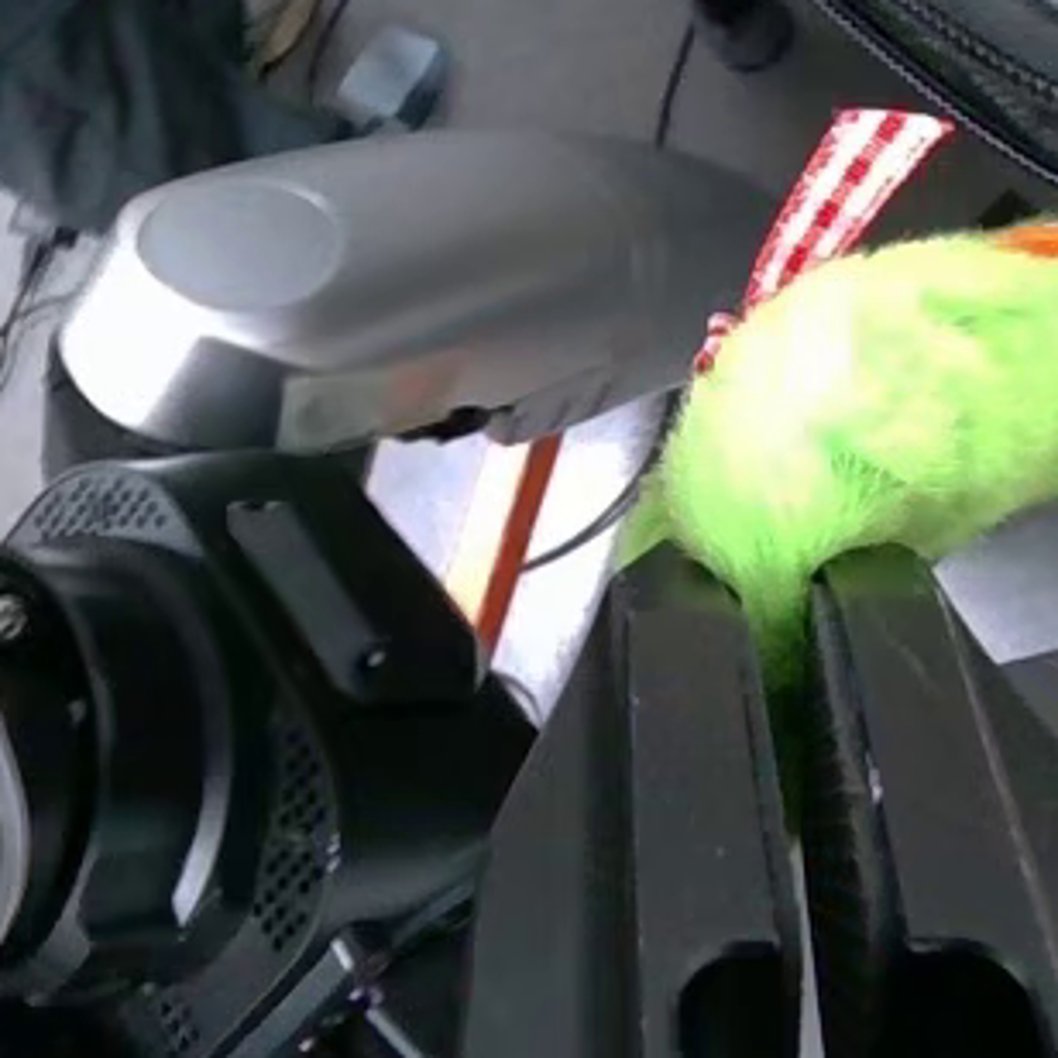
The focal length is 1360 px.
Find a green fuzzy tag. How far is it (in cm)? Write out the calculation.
Pixel: (946, 396)
Edges: (818, 265), (974, 535)
Size in the image = √((974 - 818)² + (535 - 265)²) = 312 px
True size ≈ 2.1 cm
Distance = focal length × true size / size in the image = 1360 × 2.1 / 312 = 9.2 cm
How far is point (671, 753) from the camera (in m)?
0.070
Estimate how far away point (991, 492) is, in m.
0.088
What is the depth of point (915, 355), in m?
0.084
